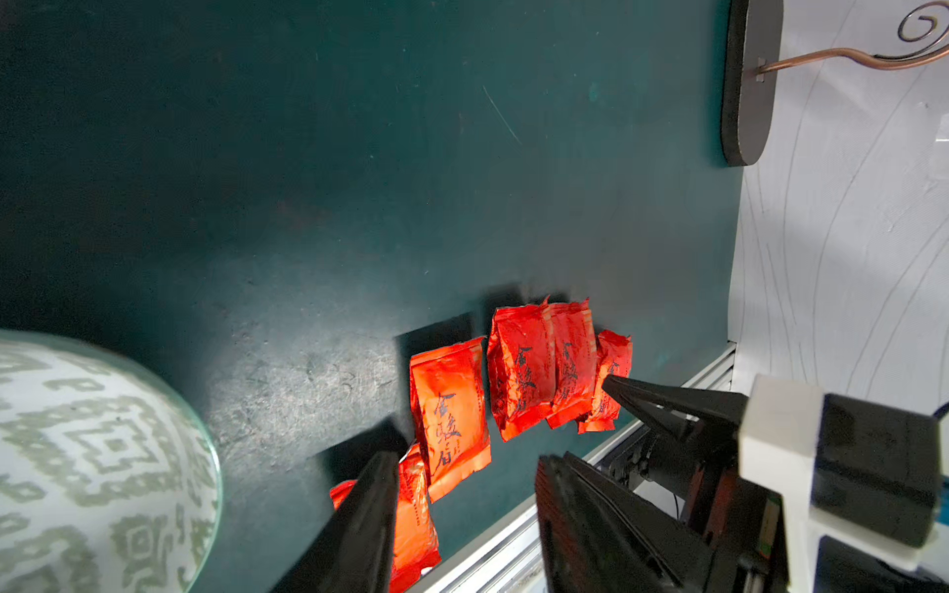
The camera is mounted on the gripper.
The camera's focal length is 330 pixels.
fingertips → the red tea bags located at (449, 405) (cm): 12.0
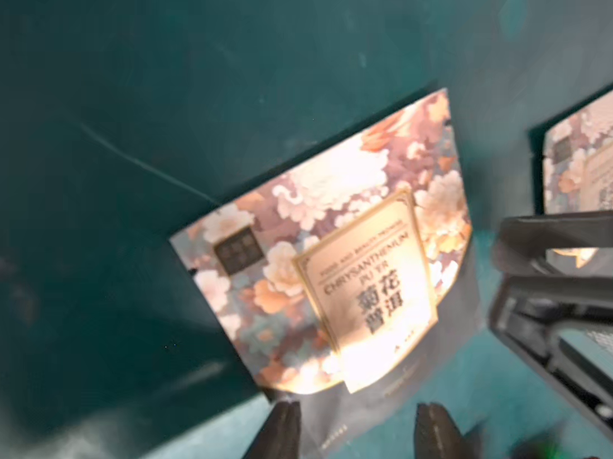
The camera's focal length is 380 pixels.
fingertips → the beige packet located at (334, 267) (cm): 3.8
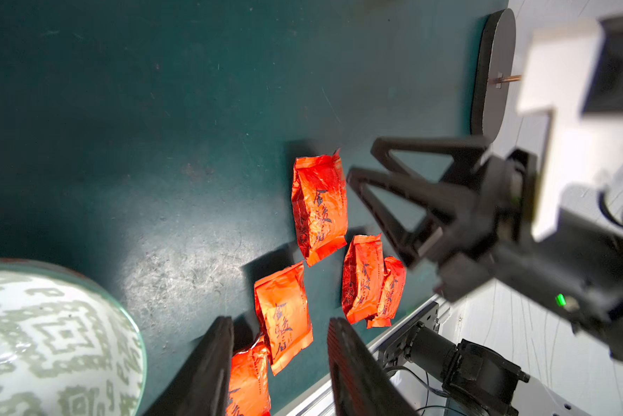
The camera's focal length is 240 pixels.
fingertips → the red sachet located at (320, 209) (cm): 11.8
